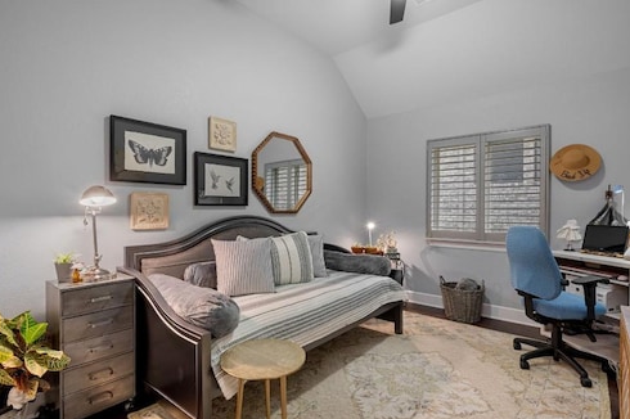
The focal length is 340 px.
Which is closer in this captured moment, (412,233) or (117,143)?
(117,143)

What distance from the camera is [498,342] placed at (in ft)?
9.89

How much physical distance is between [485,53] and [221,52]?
265 cm

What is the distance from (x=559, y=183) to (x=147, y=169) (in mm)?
3849

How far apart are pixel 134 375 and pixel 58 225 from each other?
3.42ft

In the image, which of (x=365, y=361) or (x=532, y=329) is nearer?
(x=365, y=361)

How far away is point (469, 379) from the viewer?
2372 mm

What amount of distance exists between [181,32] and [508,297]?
13.5ft

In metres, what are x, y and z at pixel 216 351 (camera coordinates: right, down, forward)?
(-0.50, 0.73, 1.75)

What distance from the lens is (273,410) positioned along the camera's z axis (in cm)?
207

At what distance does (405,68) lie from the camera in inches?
156

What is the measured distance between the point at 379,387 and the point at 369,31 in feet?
11.2

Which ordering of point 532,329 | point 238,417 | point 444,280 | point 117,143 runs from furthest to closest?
point 444,280 → point 532,329 → point 117,143 → point 238,417

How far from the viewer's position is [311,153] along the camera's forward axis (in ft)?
13.1

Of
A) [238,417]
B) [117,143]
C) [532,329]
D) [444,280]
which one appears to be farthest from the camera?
[444,280]

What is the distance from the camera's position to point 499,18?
313cm

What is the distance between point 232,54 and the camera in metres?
3.14

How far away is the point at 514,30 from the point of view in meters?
3.17

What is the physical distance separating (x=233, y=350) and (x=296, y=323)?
540 mm

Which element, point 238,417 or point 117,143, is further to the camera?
point 117,143

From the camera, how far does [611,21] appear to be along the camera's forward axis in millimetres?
2819

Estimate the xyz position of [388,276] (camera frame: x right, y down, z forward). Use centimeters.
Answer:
(75, 68, 333)

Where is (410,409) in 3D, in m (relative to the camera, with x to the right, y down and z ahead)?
(0.59, 1.23, 2.04)
